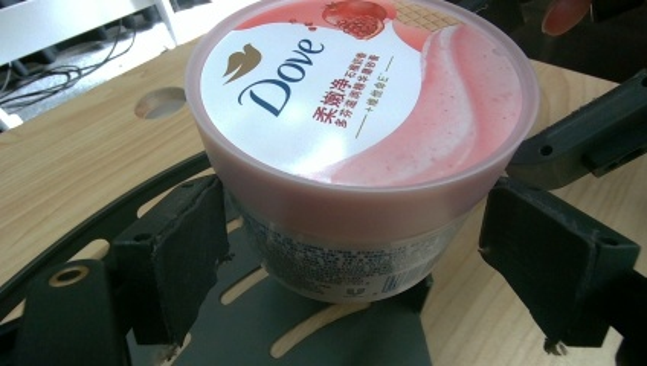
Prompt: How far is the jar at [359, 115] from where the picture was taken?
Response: roughly 7.1 cm

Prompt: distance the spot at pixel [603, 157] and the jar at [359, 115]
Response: roughly 7.0 cm

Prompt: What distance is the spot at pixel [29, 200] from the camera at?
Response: roughly 24.1 cm

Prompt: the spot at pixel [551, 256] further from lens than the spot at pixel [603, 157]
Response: no

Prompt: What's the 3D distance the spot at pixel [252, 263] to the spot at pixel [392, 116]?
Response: roughly 14.7 cm

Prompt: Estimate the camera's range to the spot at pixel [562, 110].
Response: roughly 25.8 cm

